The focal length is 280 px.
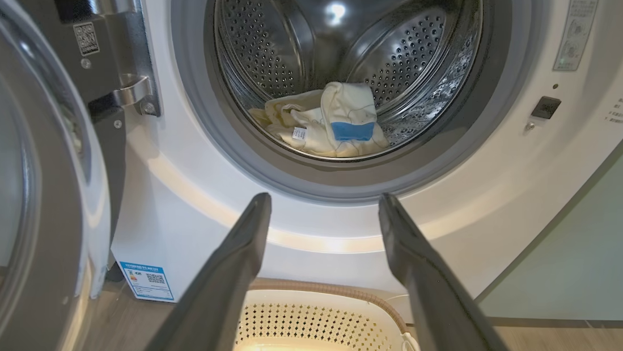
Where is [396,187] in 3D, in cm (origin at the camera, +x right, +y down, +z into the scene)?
(10.3, 1.4, 33.3)

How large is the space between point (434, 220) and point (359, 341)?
271mm

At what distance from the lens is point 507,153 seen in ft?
0.950

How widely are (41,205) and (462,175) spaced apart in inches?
14.81

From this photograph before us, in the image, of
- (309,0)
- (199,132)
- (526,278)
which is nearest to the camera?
(199,132)

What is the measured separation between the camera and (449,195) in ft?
1.094

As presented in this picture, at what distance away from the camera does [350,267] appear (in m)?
0.415

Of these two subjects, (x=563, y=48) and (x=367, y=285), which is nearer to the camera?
(x=563, y=48)

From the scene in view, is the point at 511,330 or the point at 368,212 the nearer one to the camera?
the point at 368,212

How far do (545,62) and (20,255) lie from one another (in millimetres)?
430

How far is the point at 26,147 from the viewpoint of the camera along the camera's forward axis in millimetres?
168

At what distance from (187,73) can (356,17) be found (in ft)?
1.298

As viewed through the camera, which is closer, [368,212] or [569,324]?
[368,212]

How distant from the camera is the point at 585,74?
0.228 m

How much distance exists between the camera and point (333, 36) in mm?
551

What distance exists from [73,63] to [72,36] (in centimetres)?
1.7

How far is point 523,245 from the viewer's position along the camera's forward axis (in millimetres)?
365

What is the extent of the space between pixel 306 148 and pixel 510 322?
1.907 feet

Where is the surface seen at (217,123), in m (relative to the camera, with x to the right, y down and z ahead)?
(-0.096, -0.053, 0.288)

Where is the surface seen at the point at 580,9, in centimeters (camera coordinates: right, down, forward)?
(21.8, -13.4, 19.7)

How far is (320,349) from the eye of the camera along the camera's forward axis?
1.630 ft

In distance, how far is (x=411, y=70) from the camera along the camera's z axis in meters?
0.530

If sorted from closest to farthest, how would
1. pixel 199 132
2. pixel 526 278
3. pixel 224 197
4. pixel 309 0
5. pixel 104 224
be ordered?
pixel 104 224, pixel 199 132, pixel 224 197, pixel 526 278, pixel 309 0
